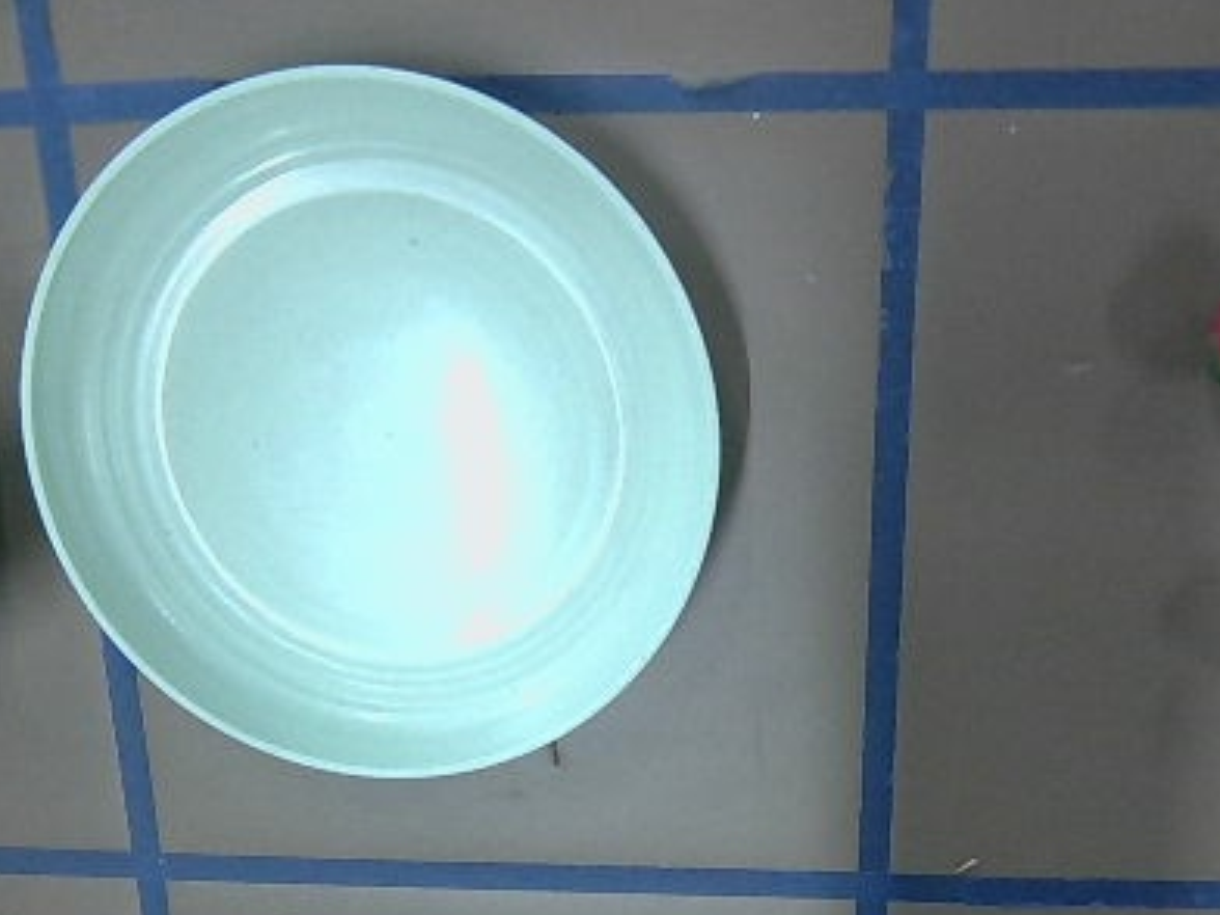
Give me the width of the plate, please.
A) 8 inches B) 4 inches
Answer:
A
